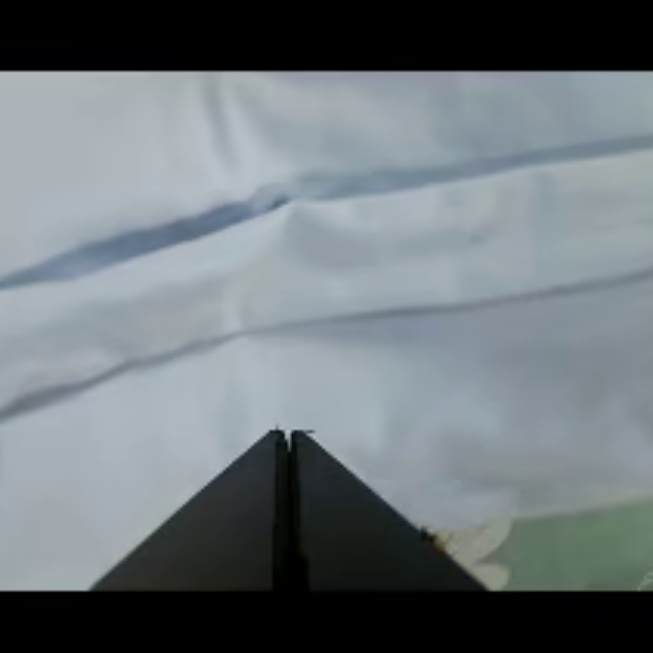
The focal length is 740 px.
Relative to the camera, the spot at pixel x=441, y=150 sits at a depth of thirty-one centimetres.
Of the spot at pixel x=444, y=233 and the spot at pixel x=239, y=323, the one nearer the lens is the spot at pixel x=239, y=323.
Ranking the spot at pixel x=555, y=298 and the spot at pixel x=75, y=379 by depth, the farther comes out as the spot at pixel x=555, y=298.
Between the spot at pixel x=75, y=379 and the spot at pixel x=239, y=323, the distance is six centimetres.
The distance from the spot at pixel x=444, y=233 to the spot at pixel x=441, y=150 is three centimetres.
